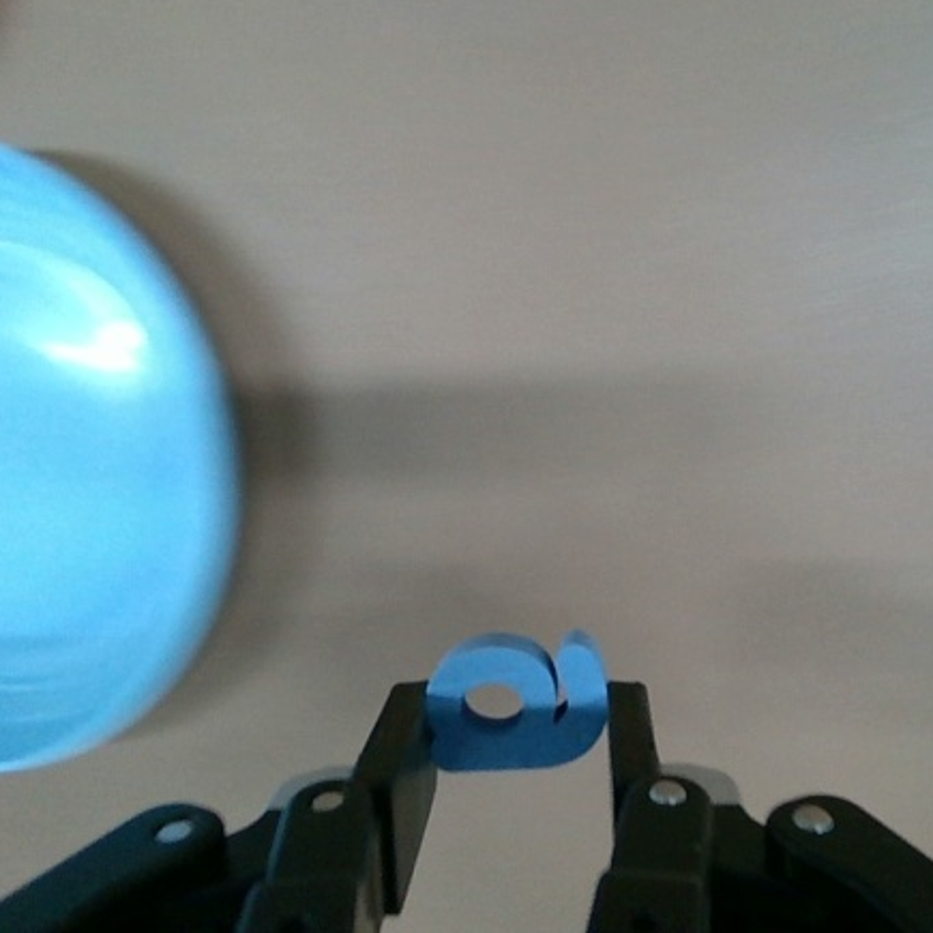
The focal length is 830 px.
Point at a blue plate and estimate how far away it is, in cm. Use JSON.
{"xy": [61, 481], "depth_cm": 26.1}
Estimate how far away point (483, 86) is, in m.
0.235
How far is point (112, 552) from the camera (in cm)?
25.6
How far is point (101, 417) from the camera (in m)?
0.256
